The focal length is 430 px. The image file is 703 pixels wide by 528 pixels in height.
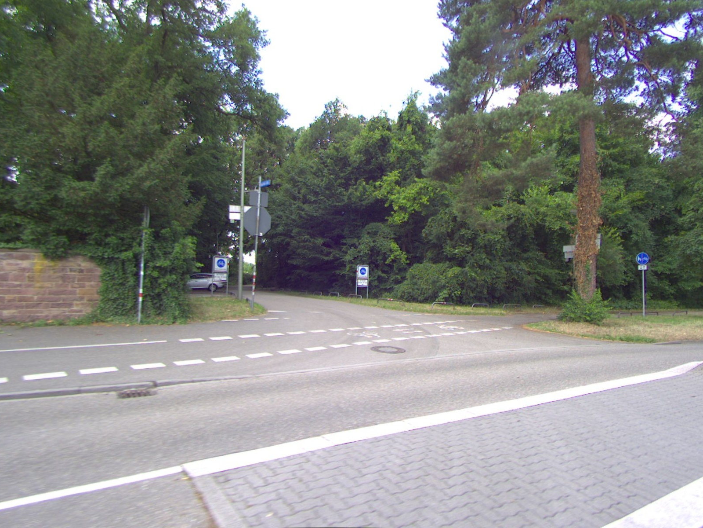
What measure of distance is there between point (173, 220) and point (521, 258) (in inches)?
903

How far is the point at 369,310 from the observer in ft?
55.0

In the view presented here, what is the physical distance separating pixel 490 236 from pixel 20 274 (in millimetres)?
21118

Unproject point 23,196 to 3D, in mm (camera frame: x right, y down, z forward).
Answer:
(-7473, -1464, 9569)

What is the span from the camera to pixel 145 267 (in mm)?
11047

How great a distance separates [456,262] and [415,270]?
260cm

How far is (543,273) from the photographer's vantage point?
95.4ft

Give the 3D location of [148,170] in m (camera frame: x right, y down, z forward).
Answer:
(-5.03, -2.23, 10.53)

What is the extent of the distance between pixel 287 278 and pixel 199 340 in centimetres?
4137

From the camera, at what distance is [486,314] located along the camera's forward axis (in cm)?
1840

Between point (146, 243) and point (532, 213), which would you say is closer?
point (146, 243)

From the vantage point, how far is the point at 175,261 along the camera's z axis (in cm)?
1124

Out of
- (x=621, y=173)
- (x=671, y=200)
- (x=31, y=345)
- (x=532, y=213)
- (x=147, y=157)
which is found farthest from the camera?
(x=671, y=200)

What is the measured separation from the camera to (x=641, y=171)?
1289 inches

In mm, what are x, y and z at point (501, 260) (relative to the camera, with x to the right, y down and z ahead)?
(8606, -175, 25208)

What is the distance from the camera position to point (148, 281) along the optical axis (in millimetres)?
11227

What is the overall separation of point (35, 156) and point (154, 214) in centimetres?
391

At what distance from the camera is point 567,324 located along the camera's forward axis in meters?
15.2

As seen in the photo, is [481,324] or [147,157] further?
[481,324]

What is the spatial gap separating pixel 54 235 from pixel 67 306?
2394 millimetres

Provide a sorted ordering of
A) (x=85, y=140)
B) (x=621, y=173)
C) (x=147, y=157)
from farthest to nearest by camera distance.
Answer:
(x=621, y=173), (x=147, y=157), (x=85, y=140)

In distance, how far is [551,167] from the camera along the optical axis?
1330 cm

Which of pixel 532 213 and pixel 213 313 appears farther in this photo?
pixel 532 213
